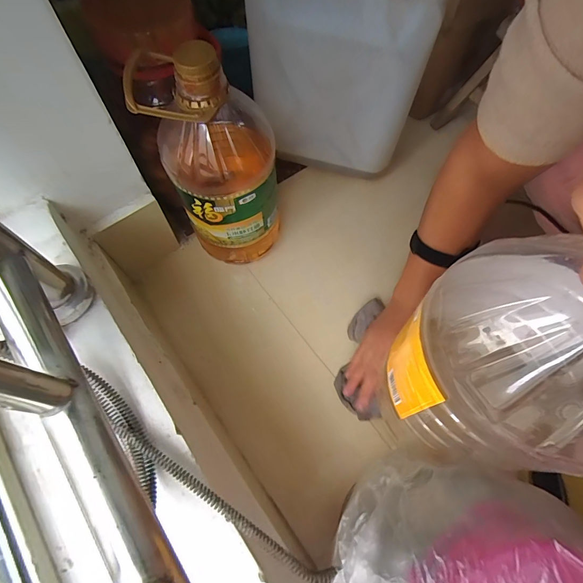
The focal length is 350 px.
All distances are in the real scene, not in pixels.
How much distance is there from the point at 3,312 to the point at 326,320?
0.455 metres

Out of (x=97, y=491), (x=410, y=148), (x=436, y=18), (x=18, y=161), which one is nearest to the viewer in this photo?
(x=97, y=491)

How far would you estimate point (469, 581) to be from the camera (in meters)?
0.213

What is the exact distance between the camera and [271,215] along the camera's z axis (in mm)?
524

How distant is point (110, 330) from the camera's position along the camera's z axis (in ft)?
1.143

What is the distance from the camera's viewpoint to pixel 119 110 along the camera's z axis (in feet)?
1.524

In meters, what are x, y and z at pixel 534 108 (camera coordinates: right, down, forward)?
(0.176, -0.133, 0.244)

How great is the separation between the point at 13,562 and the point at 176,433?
0.403 feet

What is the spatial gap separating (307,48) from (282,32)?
3.8 centimetres

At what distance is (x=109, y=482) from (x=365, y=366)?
348mm

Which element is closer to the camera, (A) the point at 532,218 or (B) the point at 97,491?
(B) the point at 97,491

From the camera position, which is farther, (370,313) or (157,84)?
(370,313)

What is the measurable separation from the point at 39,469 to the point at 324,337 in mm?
420

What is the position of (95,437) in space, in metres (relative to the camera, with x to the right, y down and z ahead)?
(-0.120, 0.089, 0.221)

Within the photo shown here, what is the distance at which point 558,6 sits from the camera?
189 mm

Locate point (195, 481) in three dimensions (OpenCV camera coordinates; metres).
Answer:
(-0.079, 0.156, 0.298)

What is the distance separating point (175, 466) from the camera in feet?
0.988

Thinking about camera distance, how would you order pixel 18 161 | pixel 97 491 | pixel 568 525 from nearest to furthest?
pixel 97 491 < pixel 568 525 < pixel 18 161

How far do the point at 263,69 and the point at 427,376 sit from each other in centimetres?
46.6

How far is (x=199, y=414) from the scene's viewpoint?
0.409 meters

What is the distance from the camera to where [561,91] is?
221mm

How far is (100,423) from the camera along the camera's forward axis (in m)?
0.228

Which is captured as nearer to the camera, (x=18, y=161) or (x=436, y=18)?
(x=18, y=161)
